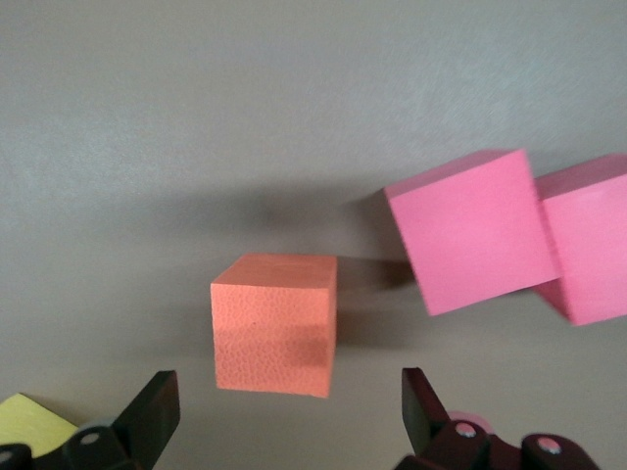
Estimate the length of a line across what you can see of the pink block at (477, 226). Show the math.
Physical size: about 5.6 cm
Edges: (406, 249), (538, 208)
Size in pixels = sqrt((538 - 406)^2 + (249 - 208)^2) = 138 px
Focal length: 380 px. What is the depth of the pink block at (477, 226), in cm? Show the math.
Depth = focal length * physical size / size in pixels = 380 * 5.6 / 138 = 15.4 cm
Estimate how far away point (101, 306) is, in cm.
27.1
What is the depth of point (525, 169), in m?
0.152
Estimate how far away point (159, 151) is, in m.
0.240
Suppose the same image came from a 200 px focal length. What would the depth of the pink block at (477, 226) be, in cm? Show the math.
Depth = focal length * physical size / size in pixels = 200 * 5.6 / 138 = 8.1 cm
